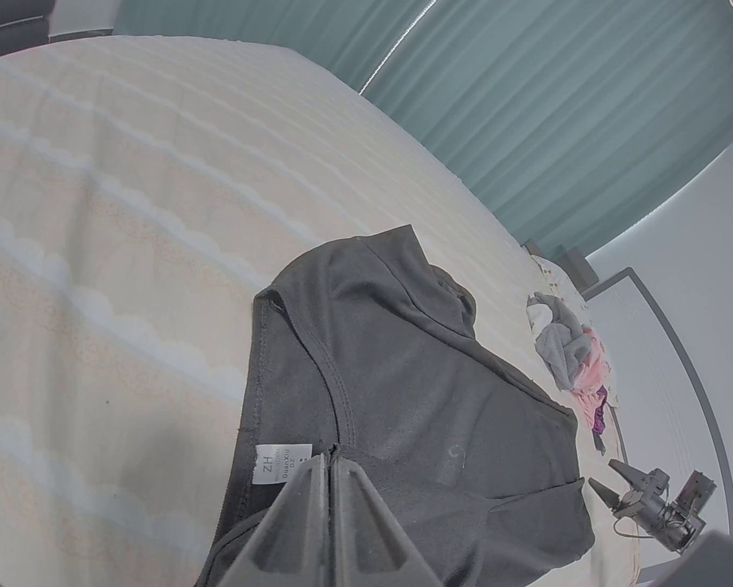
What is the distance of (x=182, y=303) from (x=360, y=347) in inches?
5.05

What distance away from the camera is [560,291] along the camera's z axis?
46.53 inches

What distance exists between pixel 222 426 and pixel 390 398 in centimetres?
12.3

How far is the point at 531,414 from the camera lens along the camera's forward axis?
0.358 m

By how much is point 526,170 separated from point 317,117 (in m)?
1.378

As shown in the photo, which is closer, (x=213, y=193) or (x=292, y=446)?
(x=292, y=446)

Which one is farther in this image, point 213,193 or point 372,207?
point 372,207

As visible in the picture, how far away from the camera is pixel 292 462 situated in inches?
4.90

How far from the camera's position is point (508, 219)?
1608 mm

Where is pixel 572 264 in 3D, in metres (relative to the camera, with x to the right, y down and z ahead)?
(1.316, -0.207, 1.585)

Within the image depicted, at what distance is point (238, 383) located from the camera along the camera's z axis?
0.444 feet

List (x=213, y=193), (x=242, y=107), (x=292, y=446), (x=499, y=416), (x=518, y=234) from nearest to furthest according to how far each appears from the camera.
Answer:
1. (x=292, y=446)
2. (x=213, y=193)
3. (x=499, y=416)
4. (x=242, y=107)
5. (x=518, y=234)

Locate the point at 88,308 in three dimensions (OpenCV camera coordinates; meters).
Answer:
(-0.139, 0.004, 0.099)

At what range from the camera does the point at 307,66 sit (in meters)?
0.837

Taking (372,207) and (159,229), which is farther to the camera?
(372,207)

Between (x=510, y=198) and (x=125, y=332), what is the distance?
1.794m

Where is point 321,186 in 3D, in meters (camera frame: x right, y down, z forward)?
(-0.051, -0.125, 0.314)

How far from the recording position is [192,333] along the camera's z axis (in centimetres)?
13.3

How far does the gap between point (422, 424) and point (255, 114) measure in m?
0.422

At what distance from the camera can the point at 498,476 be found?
23.5 centimetres

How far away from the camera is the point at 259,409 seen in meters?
0.133

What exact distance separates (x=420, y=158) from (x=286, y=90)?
49.8 centimetres

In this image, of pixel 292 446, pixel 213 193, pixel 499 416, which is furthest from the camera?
pixel 499 416
